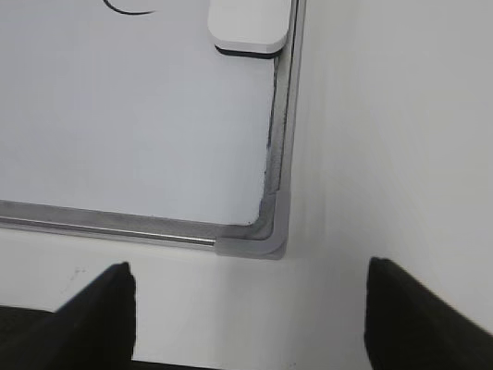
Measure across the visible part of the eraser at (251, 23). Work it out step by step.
Real size ≈ 6.0 cm
Opposite edges: (207, 23), (289, 23)
Size in pixels = 289 - 207 = 82 px
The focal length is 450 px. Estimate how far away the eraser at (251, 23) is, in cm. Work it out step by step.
Distance = focal length × real size / size in pixels = 450 × 6.0 / 82 = 32.9 cm
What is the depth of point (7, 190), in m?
0.322
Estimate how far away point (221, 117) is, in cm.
33.6
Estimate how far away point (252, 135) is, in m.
0.331
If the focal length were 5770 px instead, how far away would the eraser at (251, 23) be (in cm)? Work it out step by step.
Distance = focal length × real size / size in pixels = 5770 × 6.0 / 82 = 422.2 cm
